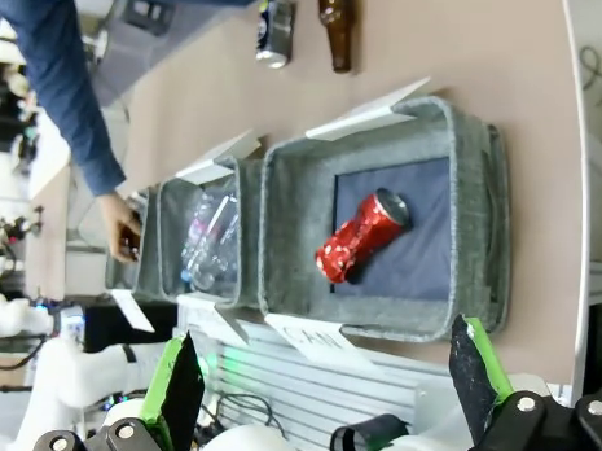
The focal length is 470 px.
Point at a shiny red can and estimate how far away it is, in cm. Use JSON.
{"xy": [360, 235], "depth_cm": 54.2}
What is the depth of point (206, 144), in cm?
93.7
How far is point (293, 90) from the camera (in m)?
0.734
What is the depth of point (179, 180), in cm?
83.2
